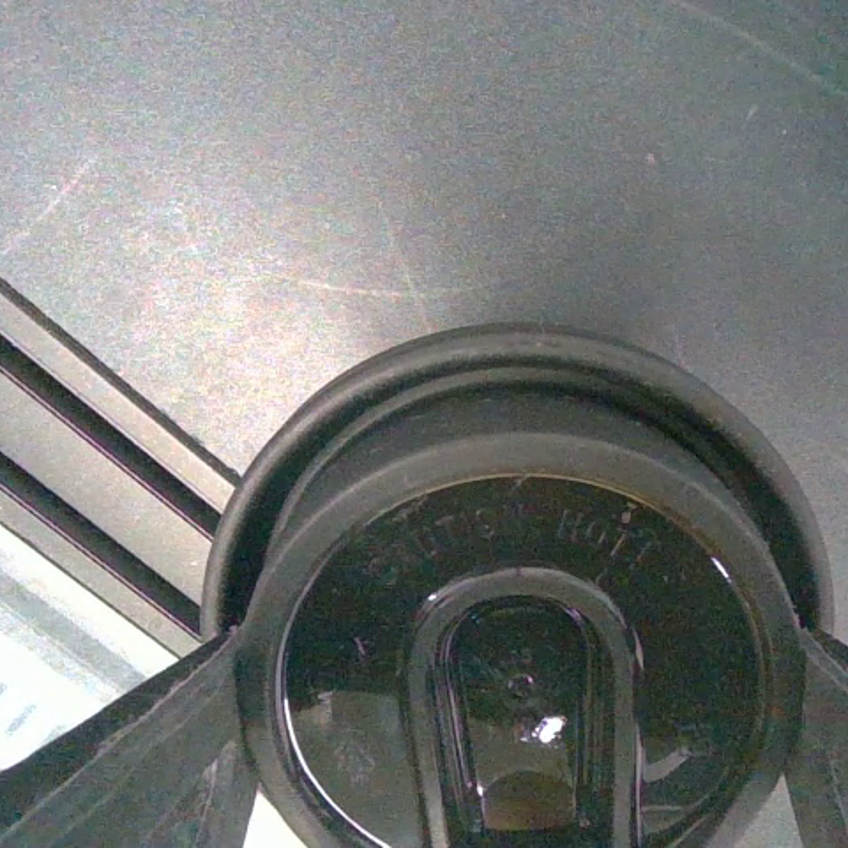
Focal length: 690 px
- Compute the x-y correction (tool frame, no approach) needed to point the gripper at the takeout coffee near (x=518, y=654). Use m. Reply in plain English.
- Move 0.001 m to the left and 0.006 m up.
- Would the jaws have to travel up or down in the wrist-cam image to be aimed directly at the black lid near (x=518, y=530)? Reply in plain English.
- It has to go up to point at the black lid near (x=518, y=530).
